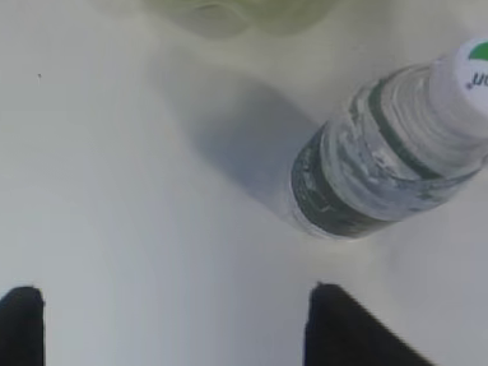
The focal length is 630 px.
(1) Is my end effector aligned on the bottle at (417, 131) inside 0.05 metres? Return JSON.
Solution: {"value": false}
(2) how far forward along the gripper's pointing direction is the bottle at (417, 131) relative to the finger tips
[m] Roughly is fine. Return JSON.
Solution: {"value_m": 0.12}
